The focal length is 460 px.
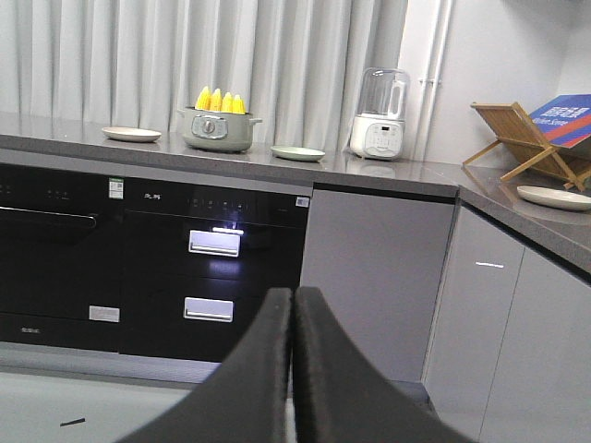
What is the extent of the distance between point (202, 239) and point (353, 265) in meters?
0.501

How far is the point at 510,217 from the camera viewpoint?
112.8cm

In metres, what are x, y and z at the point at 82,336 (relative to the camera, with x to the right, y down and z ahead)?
(-0.724, 0.439, 1.585)

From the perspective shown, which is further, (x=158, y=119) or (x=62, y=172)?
(x=158, y=119)

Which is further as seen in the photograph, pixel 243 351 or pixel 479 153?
pixel 479 153

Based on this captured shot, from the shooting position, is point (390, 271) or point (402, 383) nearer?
point (390, 271)

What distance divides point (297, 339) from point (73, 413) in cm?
164.9

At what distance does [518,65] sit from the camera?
6.465 feet

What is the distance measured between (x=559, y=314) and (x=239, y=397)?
3.295 ft

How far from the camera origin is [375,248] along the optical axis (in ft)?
4.960

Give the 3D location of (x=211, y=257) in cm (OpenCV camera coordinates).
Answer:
(-27.5, 16.3, 151.9)

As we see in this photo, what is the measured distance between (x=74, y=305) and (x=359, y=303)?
37.53 inches

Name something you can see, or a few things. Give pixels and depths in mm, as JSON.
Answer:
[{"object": "wooden rack", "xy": [525, 138], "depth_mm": 1683}, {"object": "white blender", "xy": [379, 115], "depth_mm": 1853}]

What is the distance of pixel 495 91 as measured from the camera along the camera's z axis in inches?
78.68

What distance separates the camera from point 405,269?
1.531 meters

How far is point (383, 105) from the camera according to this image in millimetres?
1894

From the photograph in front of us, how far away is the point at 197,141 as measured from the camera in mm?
1531

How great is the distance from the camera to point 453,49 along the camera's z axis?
1956 millimetres
